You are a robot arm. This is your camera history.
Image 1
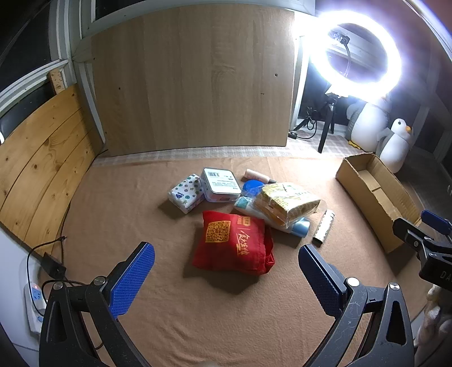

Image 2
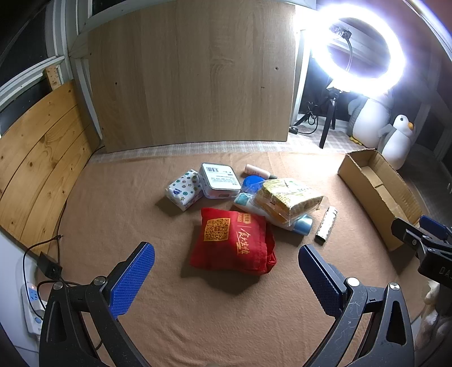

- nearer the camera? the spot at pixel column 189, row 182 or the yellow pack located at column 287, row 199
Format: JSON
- {"result": "yellow pack located at column 287, row 199"}
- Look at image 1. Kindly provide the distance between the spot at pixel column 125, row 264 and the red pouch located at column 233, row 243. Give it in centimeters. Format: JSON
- {"result_cm": 18.1}
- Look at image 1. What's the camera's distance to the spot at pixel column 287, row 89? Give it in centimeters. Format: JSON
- {"result_cm": 38.0}
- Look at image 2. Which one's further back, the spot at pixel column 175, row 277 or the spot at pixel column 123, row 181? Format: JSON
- {"result": "spot at pixel column 123, row 181"}
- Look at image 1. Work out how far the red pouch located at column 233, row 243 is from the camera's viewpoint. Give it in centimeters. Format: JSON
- {"result_cm": 24.3}
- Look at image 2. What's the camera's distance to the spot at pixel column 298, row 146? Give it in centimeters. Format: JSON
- {"result_cm": 45.9}
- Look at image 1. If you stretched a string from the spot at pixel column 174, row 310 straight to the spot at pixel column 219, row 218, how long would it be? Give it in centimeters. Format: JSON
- {"result_cm": 16.7}
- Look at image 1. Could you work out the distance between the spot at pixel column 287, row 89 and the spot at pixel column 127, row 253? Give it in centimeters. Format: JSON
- {"result_cm": 52.6}
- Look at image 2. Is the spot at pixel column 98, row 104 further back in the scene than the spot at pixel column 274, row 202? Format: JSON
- {"result": true}
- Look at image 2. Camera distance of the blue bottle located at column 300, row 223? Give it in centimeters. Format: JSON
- {"result_cm": 27.0}
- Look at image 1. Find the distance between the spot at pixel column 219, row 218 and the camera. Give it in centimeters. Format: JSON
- {"result_cm": 27.9}
